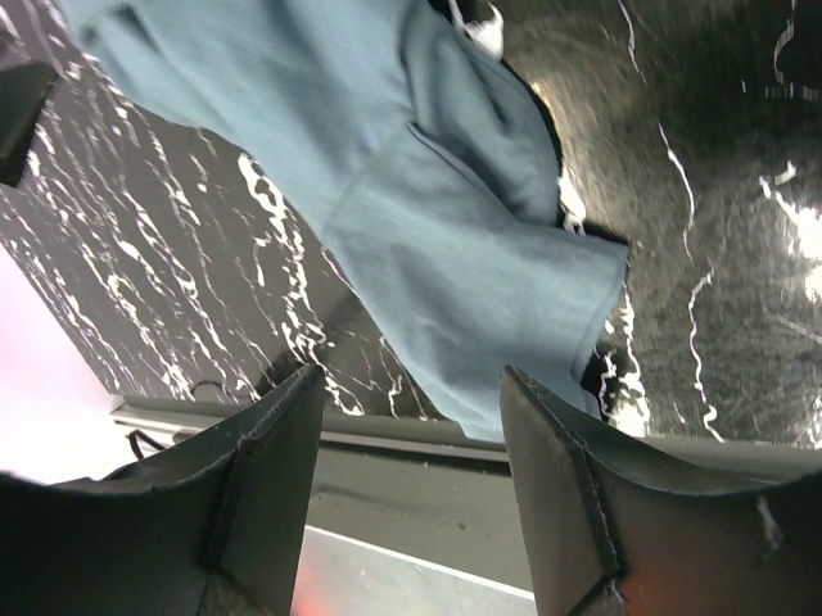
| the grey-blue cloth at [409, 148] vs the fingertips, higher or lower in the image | higher |
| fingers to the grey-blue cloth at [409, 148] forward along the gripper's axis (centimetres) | 10.6 |
